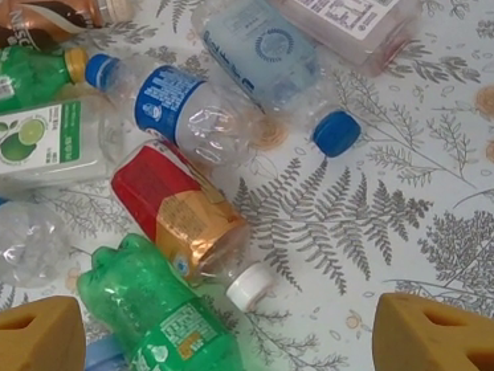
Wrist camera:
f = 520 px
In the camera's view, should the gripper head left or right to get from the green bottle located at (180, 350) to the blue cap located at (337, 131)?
right

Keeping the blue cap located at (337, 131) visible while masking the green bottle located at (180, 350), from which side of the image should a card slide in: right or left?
left

